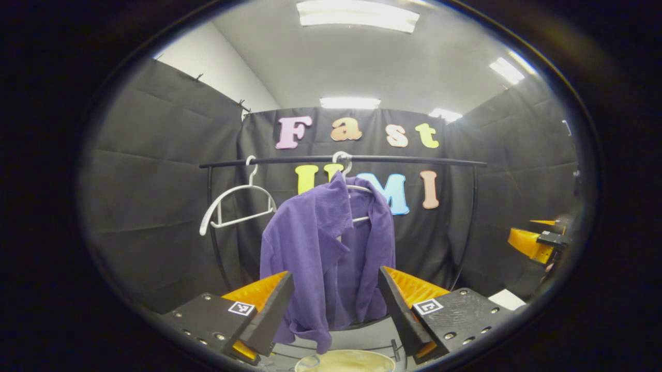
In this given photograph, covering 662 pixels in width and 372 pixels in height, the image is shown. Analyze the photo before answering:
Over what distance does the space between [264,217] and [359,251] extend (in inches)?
30.29

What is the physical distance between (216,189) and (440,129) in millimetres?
1770

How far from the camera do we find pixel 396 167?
102.1 centimetres

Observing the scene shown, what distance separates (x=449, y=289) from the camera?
2.511 feet

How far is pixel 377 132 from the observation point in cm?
113.6

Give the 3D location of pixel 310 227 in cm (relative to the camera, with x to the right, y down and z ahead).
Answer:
(-4.3, 9.2, 33.8)

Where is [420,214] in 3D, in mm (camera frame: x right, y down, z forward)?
(550, 177, 903)

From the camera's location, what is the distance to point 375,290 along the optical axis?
1.489 ft

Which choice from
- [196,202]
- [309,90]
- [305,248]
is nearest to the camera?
[305,248]

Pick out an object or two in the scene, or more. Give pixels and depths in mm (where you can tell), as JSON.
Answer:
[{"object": "white hanger", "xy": [348, 167]}, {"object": "hamper", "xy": [343, 360]}, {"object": "empty hanger", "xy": [235, 204]}, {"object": "purple shirt", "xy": [325, 243], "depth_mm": 364}]

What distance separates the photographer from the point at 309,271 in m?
0.321

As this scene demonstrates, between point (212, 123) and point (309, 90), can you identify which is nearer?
point (212, 123)

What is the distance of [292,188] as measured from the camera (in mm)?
1159

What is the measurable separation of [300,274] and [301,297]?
8.2cm

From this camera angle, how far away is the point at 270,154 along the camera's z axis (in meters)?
1.241

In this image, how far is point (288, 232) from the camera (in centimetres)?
32.2

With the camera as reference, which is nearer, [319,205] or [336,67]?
[319,205]

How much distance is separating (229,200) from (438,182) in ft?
4.834
